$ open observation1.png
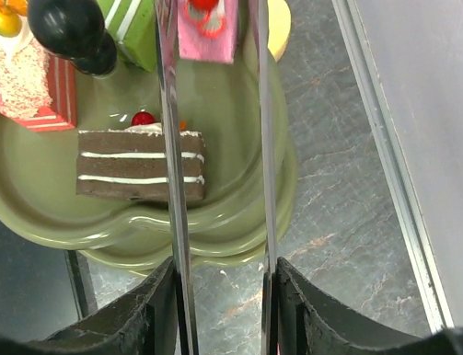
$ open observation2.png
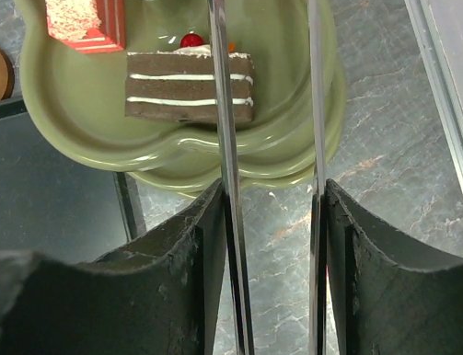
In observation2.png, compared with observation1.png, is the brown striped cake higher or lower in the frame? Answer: Higher.
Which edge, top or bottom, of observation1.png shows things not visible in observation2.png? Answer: Top.
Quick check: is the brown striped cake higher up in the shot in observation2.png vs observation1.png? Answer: Yes.
